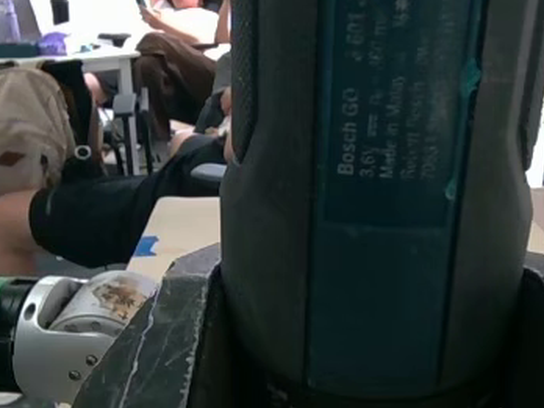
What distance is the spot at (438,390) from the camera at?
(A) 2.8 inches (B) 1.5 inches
(A) 2.8 inches
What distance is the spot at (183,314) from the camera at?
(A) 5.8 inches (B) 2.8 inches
(B) 2.8 inches
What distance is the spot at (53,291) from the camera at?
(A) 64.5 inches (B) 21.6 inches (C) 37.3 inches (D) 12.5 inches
(D) 12.5 inches
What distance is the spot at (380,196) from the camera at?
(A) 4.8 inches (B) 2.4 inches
(B) 2.4 inches
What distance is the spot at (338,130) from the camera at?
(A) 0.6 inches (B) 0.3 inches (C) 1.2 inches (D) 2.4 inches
(D) 2.4 inches
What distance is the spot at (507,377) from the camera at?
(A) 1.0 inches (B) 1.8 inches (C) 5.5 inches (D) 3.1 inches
(D) 3.1 inches
